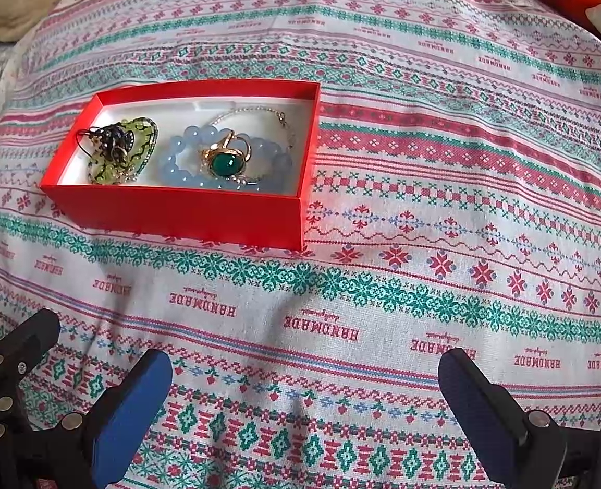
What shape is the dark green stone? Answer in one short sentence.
The dark green stone is oval.
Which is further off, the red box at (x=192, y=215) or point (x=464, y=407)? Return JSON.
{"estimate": "red box at (x=192, y=215)"}
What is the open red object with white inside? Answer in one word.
Box
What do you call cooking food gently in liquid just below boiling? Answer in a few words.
Simmering
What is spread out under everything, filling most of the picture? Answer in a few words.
A patterned cloth
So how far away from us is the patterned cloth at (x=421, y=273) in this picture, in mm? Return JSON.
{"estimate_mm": 185}
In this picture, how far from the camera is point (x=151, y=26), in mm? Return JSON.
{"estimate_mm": 342}
